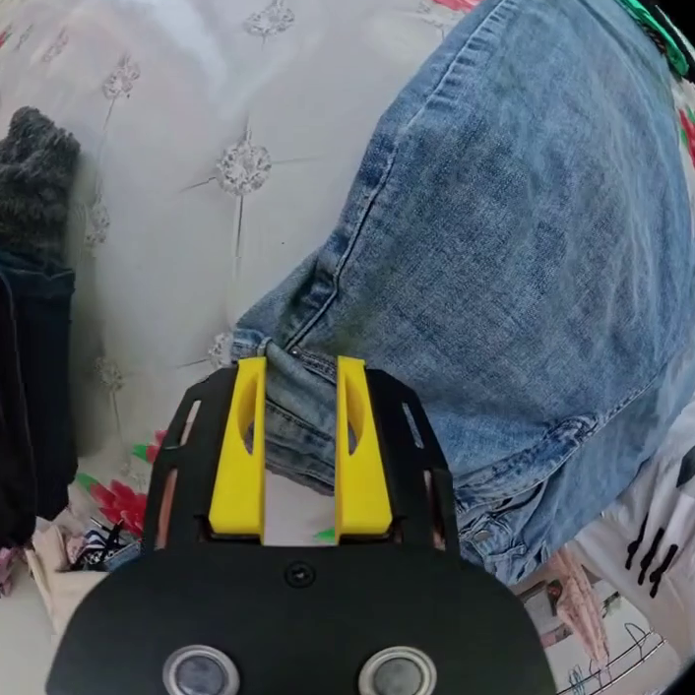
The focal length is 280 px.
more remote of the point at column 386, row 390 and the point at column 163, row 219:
point at column 163, row 219
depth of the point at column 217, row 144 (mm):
131
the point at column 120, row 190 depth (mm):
130
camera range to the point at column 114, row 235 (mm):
140
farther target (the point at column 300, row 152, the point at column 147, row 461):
point at column 147, row 461
